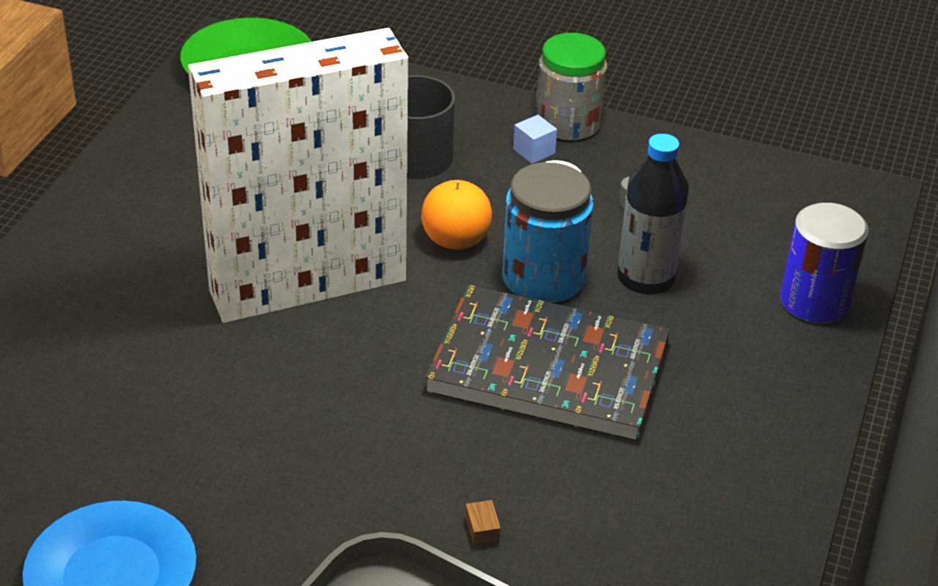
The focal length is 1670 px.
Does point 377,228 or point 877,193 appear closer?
point 377,228

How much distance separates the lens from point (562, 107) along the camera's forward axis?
1.96 meters

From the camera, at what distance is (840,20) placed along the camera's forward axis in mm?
3984

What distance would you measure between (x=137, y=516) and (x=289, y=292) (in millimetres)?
322

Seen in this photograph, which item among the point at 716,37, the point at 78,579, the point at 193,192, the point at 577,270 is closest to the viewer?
the point at 78,579

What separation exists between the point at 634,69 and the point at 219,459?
238.5 centimetres

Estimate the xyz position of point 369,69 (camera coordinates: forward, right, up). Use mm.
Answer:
(1596, -95, 214)

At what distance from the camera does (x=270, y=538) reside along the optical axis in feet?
4.98

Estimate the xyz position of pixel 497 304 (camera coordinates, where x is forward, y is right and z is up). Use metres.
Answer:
(1.737, 0.030, -0.012)

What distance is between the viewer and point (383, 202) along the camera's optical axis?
1.71 m

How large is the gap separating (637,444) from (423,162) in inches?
18.43

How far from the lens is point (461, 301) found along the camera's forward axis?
5.704ft

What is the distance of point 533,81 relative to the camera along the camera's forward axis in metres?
3.75

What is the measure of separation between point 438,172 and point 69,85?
1860 millimetres

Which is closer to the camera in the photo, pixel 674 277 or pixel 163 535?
pixel 163 535

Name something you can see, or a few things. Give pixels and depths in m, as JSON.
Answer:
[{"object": "bottle", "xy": [654, 220], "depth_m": 1.720}, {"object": "jar", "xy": [547, 232], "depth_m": 1.700}]

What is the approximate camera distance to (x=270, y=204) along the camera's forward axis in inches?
65.18

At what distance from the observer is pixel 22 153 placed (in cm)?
345.5
